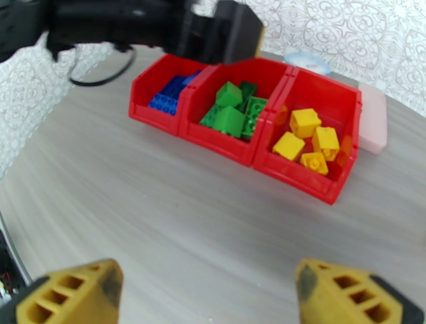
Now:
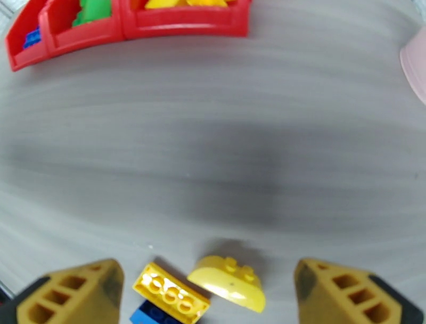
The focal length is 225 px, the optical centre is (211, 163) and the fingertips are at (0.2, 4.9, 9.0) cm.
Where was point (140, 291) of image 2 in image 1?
out of view
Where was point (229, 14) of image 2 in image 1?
[328, 186]
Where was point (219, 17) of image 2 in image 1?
[320, 185]
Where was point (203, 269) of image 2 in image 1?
out of view
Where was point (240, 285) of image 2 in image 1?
out of view
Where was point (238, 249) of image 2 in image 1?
out of view
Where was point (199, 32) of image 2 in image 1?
[303, 189]
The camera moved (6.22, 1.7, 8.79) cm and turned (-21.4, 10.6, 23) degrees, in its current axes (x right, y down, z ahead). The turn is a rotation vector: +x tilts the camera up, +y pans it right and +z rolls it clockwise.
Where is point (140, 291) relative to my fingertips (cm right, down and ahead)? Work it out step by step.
Same point in image 1: out of view, so can't triangulate
Depth by eye ≈ 16.3 cm
Right of the camera ≈ -6.2 cm
Down from the camera ≈ 11.2 cm
From the fingertips = (right, down, depth) − fingertips = (-6.2, 11.2, 16.3) − (0.2, 4.9, 9.0) = (-6.4, 6.3, 7.3) cm
Would the fingertips close on that exact spot? no
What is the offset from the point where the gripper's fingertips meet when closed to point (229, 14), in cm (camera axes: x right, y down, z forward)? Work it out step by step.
Same point in image 1: (328, 186)
Lens distortion: too large to triangulate
Depth by eye ≈ 15.9 cm
Right of the camera ≈ 1.5 cm
Down from the camera ≈ -12.8 cm
From the fingertips = (right, down, depth) − fingertips = (1.5, -12.8, 15.9) − (0.2, 4.9, 9.0) = (1.3, -17.7, 6.9) cm
Would the fingertips close on that exact spot? no
